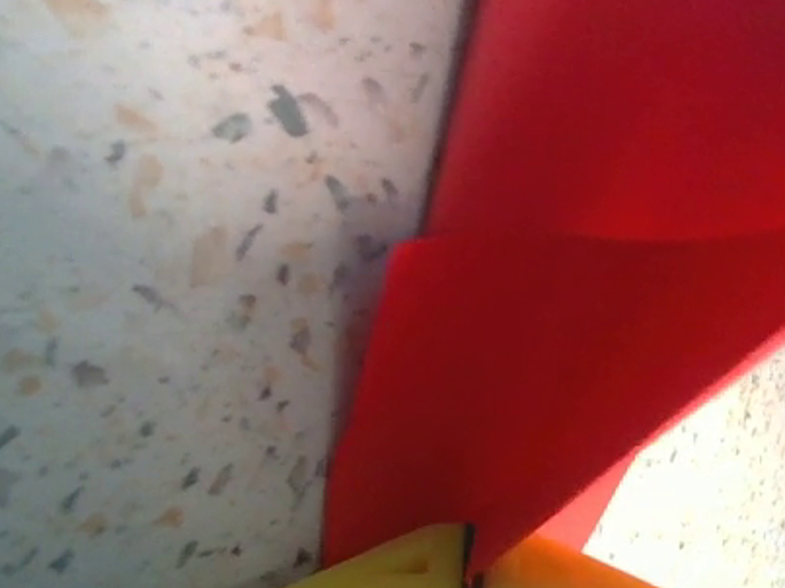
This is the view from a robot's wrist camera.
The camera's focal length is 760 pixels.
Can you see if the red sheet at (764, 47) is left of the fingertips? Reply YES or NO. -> NO.
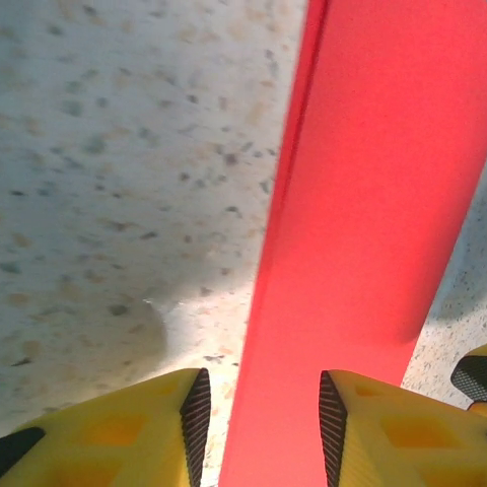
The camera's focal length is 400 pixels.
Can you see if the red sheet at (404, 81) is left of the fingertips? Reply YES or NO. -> NO.
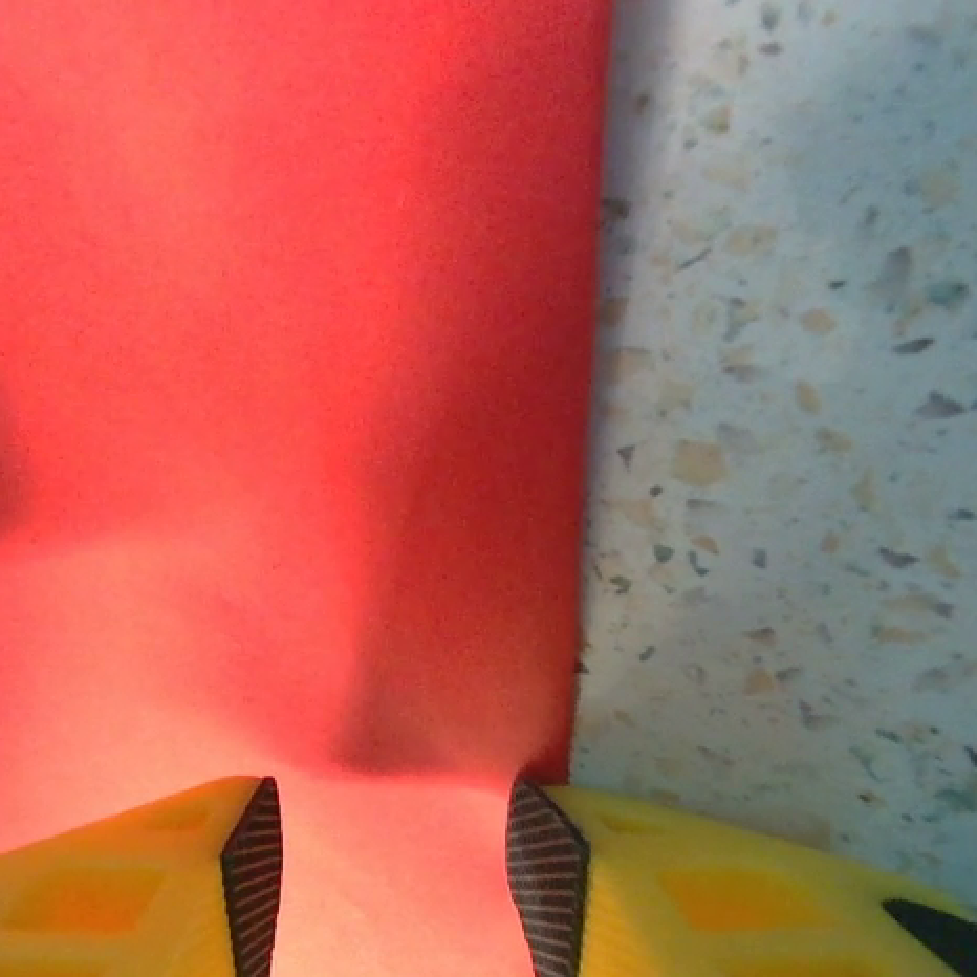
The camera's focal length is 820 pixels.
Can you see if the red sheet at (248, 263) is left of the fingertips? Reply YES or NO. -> YES.
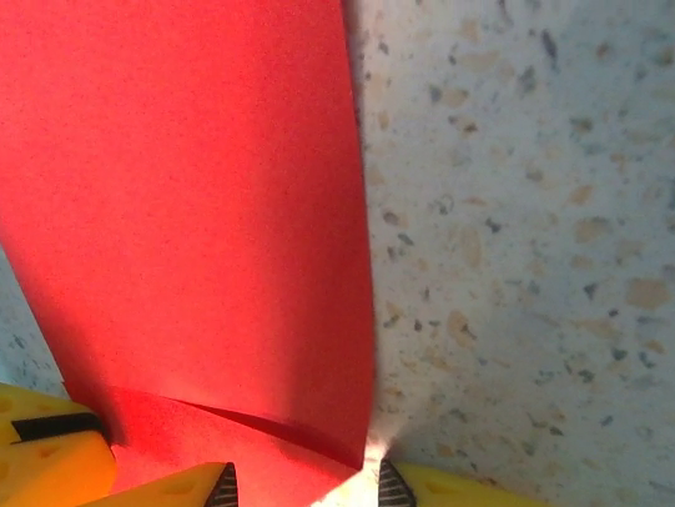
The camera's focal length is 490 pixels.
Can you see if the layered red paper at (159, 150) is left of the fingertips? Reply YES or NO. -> YES.
